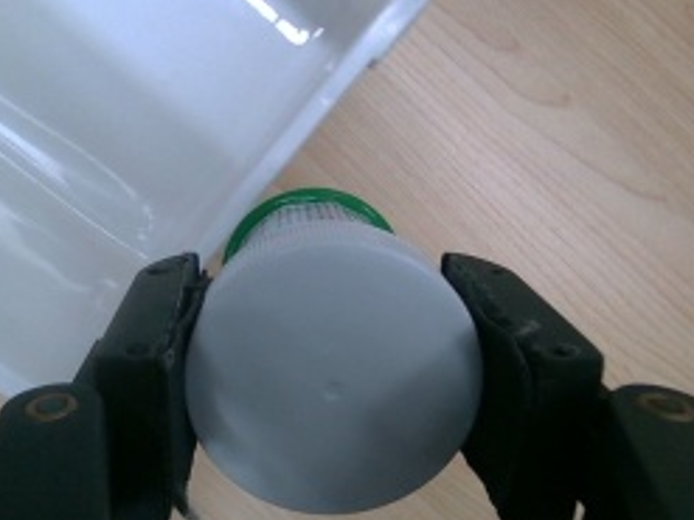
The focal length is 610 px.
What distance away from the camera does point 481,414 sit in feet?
0.286

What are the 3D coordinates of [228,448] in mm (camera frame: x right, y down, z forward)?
(-17, 26, 84)

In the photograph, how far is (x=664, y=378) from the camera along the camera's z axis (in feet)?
1.027

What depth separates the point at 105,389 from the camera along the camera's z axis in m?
0.070

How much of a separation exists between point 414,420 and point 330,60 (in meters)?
0.203

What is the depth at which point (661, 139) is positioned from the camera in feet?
0.946

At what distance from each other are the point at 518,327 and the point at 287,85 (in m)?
0.203

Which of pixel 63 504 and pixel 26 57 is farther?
pixel 26 57

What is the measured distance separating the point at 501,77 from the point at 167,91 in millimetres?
144

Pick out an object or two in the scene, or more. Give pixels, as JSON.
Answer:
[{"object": "green ring", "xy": [310, 200]}]

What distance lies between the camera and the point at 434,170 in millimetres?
279

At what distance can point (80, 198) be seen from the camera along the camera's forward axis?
261 millimetres

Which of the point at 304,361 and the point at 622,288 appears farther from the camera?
the point at 622,288

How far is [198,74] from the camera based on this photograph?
0.257 metres

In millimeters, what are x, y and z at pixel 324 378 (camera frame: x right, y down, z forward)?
(-3, 16, 83)

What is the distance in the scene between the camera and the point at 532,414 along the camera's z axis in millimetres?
76

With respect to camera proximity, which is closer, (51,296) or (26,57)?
(26,57)

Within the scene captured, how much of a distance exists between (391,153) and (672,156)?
0.411ft
